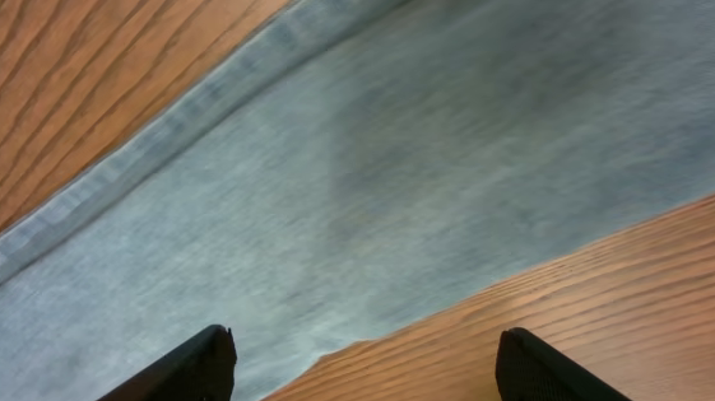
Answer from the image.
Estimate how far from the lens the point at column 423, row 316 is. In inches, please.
10.3 in
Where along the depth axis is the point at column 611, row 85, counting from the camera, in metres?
0.164 m
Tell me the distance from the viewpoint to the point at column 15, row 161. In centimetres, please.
23.1 cm
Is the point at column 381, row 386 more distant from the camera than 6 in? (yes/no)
Yes
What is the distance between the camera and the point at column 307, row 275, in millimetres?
254 mm
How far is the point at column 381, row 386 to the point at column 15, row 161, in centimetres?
27.8 cm
